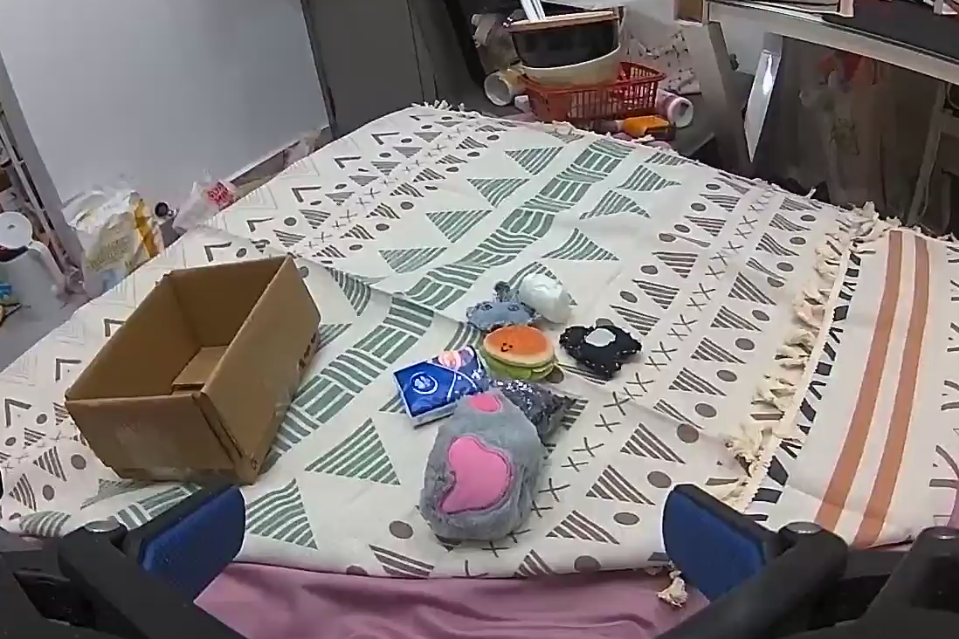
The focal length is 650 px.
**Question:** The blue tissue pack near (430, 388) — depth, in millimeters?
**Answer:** 518 mm

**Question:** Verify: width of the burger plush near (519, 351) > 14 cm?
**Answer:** No

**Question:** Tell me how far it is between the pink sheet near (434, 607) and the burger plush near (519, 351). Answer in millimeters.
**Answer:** 209 mm

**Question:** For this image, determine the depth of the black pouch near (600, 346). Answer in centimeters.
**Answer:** 53.2 cm

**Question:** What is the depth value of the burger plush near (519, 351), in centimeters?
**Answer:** 51.2 cm

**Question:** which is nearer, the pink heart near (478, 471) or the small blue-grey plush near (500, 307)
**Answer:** The pink heart

